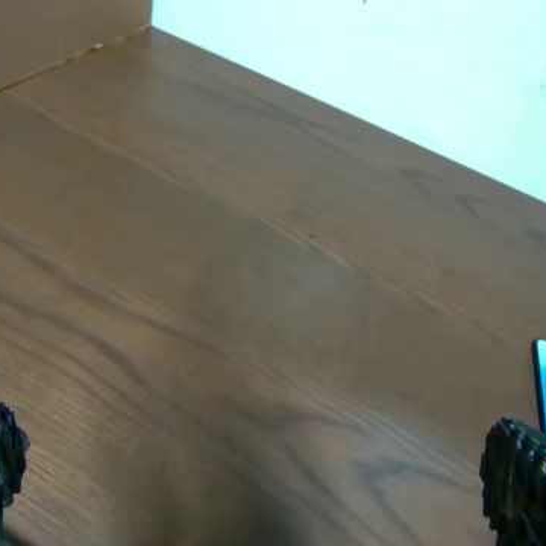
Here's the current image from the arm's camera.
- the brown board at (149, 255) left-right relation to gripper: left
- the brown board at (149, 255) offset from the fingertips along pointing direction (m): 0.388
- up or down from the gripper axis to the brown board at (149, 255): down
